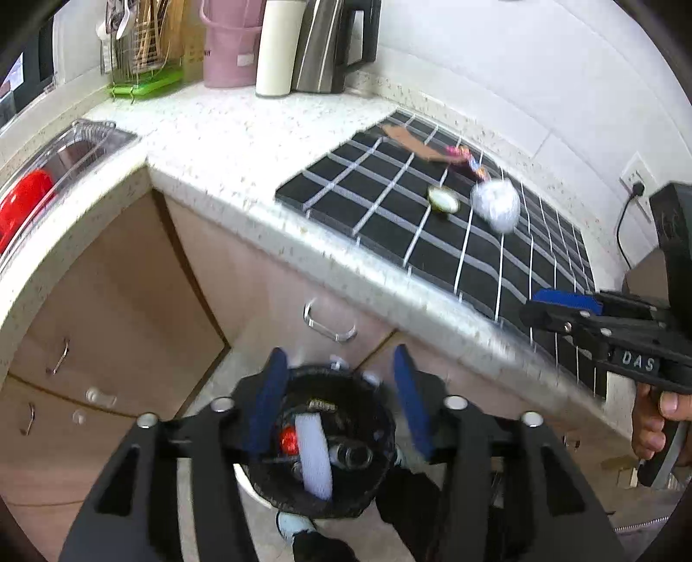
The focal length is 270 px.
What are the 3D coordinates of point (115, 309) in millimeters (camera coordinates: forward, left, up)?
(300, 353, -31)

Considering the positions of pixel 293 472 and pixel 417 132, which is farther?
pixel 293 472

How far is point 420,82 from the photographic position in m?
0.420

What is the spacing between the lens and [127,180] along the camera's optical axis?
0.218 metres

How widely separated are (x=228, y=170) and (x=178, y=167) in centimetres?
6.5

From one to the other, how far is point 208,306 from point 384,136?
54.3 cm

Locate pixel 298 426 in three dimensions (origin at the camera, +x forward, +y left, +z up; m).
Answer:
(0.410, 0.076, -0.236)

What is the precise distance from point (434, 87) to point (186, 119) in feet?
1.582

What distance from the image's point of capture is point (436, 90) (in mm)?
418

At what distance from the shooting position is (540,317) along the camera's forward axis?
13.7cm

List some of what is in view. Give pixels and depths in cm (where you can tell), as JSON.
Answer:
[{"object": "pink wrapper", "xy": [469, 160], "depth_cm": 32.6}, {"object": "black-lined bin", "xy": [312, 373], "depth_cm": 39.1}, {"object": "crumpled white wad", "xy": [498, 205], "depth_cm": 24.7}, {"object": "red bowl", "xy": [22, 203]}, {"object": "black grid mat", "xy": [389, 182], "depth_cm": 27.6}, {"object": "kettle", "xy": [329, 43]}]

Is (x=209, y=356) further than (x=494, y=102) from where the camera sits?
Yes

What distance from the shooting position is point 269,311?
0.409m

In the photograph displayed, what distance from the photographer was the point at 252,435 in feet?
0.214

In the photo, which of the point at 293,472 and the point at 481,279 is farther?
the point at 293,472

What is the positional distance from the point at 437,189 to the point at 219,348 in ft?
2.545

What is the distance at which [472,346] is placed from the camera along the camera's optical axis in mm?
202

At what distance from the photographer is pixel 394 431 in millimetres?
360
